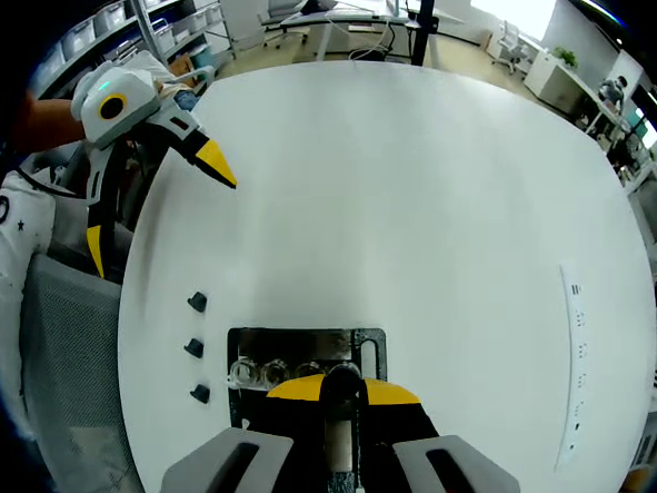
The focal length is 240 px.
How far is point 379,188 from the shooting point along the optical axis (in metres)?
0.24

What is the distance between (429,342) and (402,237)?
0.10 m

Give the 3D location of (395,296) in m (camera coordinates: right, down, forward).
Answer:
(0.059, 0.044, 0.199)

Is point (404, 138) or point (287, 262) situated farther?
point (404, 138)

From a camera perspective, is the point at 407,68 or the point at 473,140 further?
the point at 407,68

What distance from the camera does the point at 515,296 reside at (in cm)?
18.8

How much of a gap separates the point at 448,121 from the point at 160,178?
445 mm

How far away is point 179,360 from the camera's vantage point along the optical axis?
18.5cm

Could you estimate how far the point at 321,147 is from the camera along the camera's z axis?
274mm

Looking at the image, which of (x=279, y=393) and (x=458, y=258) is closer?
(x=279, y=393)

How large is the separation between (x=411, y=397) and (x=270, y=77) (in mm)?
517

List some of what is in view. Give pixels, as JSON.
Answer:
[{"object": "dark rubber stopper", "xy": [341, 386]}]

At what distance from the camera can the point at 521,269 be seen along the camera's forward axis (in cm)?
19.8

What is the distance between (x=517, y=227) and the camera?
0.716 ft

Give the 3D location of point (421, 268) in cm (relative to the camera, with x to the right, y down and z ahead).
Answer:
(8.7, 2.0, 20.8)

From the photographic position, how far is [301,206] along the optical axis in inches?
9.48

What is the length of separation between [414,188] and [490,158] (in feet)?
0.49

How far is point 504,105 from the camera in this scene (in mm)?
328
